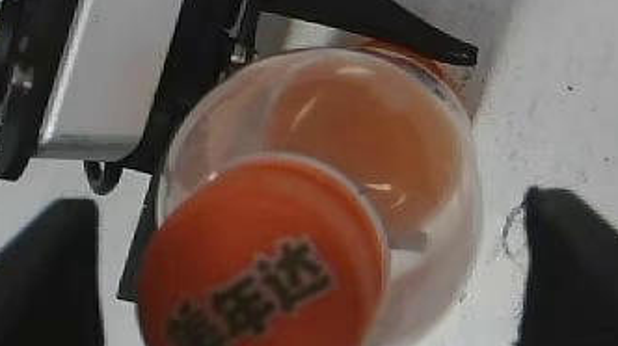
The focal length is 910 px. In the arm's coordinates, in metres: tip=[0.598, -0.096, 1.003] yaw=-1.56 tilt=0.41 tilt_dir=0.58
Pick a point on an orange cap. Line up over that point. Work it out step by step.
Orange cap: pixel (265, 270)
Going straight down, the gripper lands at: (311, 269)
Offset right in the image: about -0.004 m
Offset up in the image: about 0.002 m
Image right, in the arm's axes = (cos(yaw), sin(yaw)) = (cos(-1.56), sin(-1.56)) = (0.011, -1.000)
Image up, in the arm's axes = (-sin(yaw), cos(yaw)) = (1.000, 0.011)
Move = offset right * image right + offset up * image up = -0.004 * (0.011, -1.000) + 0.002 * (1.000, 0.011) = (0.002, 0.004) m
Goal = tip + move = (0.598, -0.096) + (0.002, 0.004) = (0.600, -0.092) m
Length of the move = sqrt(0.002^2 + 0.004^2) = 0.004 m
Already lined up (within 0.02 m)? 0.004 < 0.02, so yes
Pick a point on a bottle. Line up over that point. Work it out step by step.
Bottle: pixel (313, 242)
Going straight down, the gripper lands at: (311, 269)
Offset right in the image: about 0.002 m
Offset up in the image: about 0.005 m
Image right, in the arm's axes = (cos(yaw), sin(yaw)) = (cos(-1.56), sin(-1.56)) = (0.011, -1.000)
Image up, in the arm's axes = (-sin(yaw), cos(yaw)) = (1.000, 0.011)
Move = offset right * image right + offset up * image up = 0.002 * (0.011, -1.000) + 0.005 * (1.000, 0.011) = (0.005, -0.002) m
Goal = tip + move = (0.598, -0.096) + (0.005, -0.002) = (0.603, -0.098) m
Length of the move = sqrt(0.005^2 + (-0.002)^2) = 0.005 m
Already lined up (within 0.02 m)? 0.005 < 0.02, so yes
